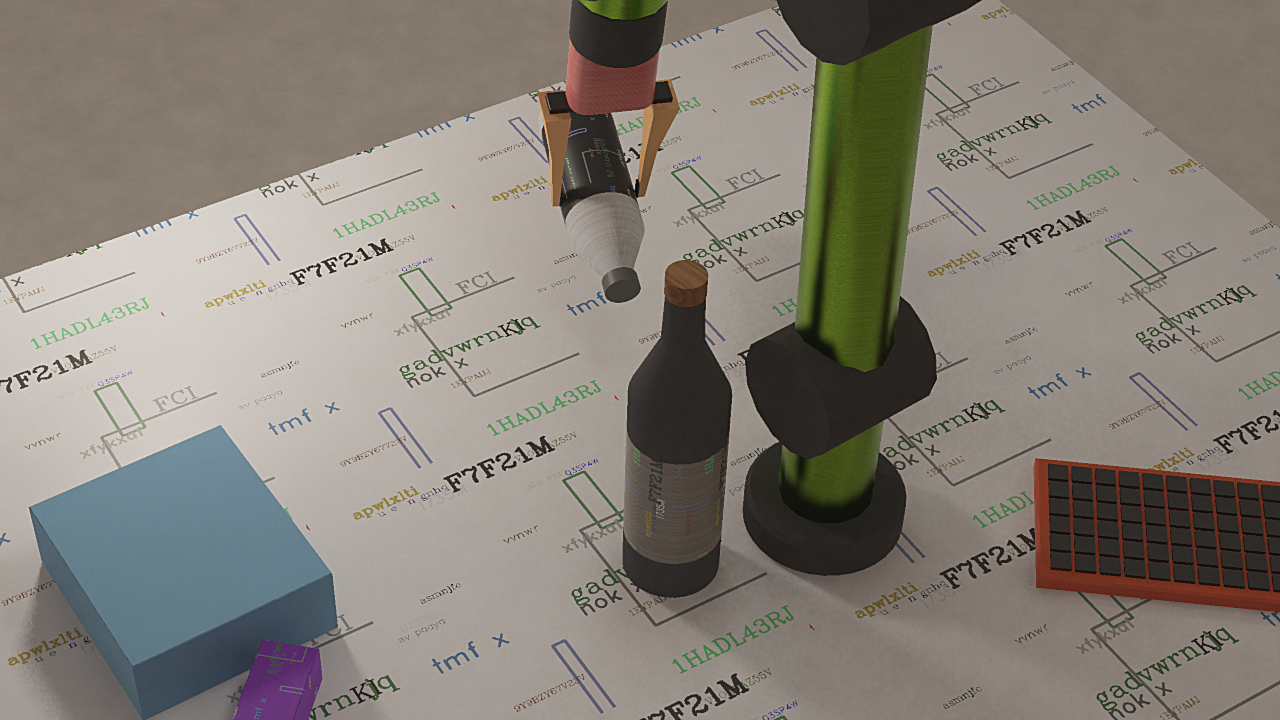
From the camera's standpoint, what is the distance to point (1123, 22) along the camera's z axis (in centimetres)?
351.1

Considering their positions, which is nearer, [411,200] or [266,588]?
[266,588]

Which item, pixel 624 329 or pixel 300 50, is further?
pixel 300 50

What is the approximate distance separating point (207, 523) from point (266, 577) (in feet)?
0.24

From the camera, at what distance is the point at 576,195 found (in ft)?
6.11

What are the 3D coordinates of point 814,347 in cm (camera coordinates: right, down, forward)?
(12.6, -0.9, 163.1)

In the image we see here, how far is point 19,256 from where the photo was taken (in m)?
3.05

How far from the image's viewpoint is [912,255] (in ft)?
6.66

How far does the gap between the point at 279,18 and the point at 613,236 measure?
175.7 cm

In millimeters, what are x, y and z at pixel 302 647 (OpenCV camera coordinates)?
(-246, 210, 1645)

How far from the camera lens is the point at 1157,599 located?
5.723 feet

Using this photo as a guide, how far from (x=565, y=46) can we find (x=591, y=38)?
5.728ft

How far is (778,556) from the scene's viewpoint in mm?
1754

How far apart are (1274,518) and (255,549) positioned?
0.80 meters

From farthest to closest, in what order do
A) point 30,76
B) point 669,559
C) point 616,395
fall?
point 30,76 → point 616,395 → point 669,559

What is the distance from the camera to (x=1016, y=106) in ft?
7.19

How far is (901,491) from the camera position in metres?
1.77

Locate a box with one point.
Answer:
(183, 569)
